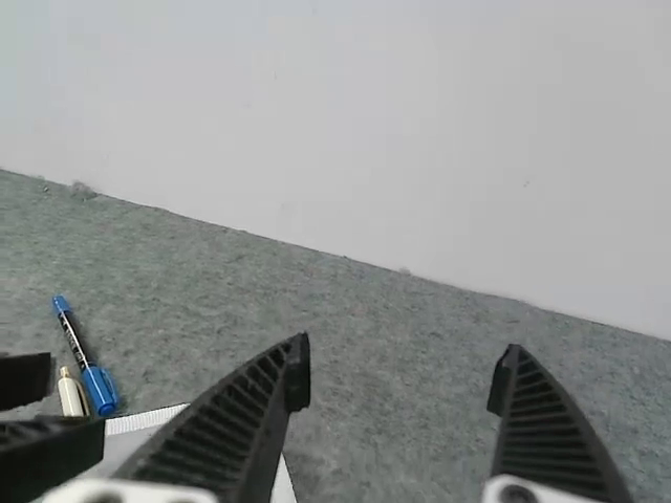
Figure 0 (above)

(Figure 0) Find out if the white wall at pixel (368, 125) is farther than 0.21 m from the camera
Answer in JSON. {"value": true}
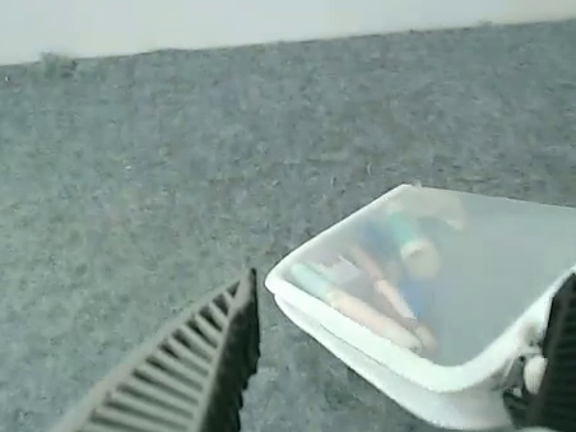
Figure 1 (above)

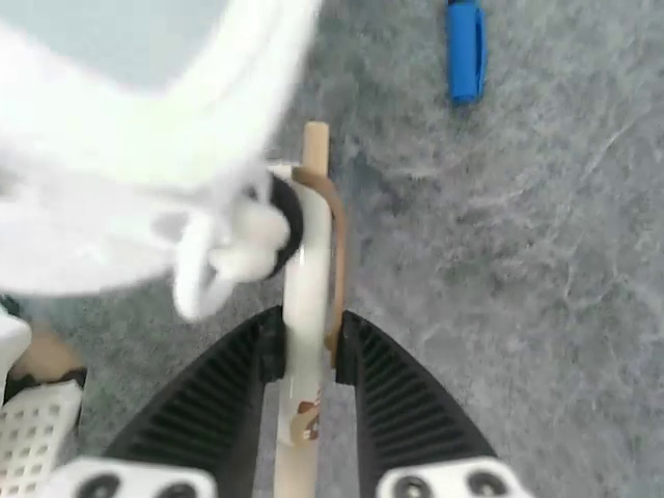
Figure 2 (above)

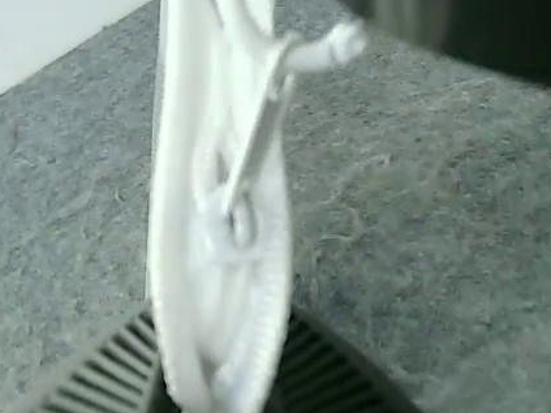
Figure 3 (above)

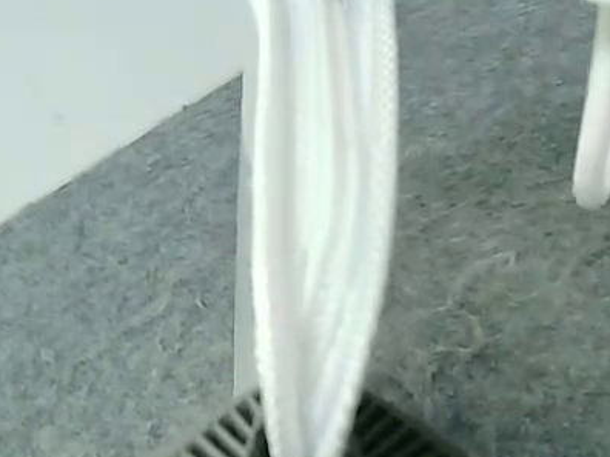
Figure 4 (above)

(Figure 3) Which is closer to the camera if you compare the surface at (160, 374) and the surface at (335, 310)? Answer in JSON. {"value": "surface at (160, 374)"}
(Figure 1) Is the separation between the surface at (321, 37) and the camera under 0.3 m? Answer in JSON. {"value": false}
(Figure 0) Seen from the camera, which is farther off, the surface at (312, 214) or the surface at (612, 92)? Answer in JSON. {"value": "surface at (312, 214)"}
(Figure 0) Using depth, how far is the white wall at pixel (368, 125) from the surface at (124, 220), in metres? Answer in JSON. {"value_m": 0.311}
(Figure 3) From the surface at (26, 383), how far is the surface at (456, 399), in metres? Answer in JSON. {"value_m": 0.212}
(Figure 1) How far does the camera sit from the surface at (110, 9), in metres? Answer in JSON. {"value_m": 0.529}
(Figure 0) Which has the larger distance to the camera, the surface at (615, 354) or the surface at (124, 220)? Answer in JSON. {"value": "surface at (124, 220)"}
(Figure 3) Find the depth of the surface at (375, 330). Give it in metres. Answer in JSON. {"value_m": 0.274}
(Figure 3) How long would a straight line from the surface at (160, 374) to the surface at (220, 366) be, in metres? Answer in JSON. {"value_m": 0.010}
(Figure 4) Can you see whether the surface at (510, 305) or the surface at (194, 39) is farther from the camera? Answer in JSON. {"value": "surface at (194, 39)"}
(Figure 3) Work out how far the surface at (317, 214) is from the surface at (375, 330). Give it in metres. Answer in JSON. {"value_m": 0.072}
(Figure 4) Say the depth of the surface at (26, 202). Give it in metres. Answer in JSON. {"value_m": 0.482}
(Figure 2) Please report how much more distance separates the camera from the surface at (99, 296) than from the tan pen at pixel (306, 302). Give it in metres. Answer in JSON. {"value_m": 0.125}
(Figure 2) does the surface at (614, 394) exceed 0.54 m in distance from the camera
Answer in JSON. {"value": false}
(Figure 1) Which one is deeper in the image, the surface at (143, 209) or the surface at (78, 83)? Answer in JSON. {"value": "surface at (78, 83)"}
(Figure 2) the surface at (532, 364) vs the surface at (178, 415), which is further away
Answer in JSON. {"value": "surface at (532, 364)"}
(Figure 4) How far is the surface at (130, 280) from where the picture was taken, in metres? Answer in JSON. {"value_m": 0.400}
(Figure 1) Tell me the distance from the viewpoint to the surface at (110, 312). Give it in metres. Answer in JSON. {"value_m": 0.379}
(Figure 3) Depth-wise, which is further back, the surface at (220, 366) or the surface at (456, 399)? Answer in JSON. {"value": "surface at (456, 399)"}
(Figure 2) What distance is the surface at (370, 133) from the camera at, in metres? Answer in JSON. {"value_m": 0.243}
